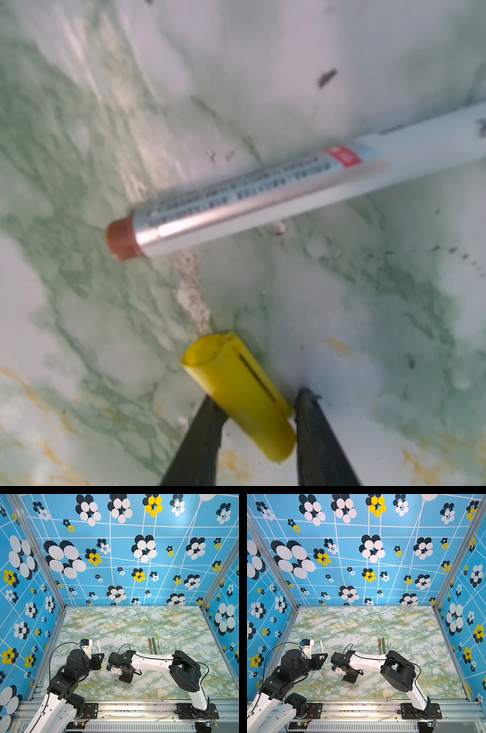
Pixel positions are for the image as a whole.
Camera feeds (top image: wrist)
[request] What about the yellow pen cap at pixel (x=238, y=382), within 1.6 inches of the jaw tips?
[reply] Yep
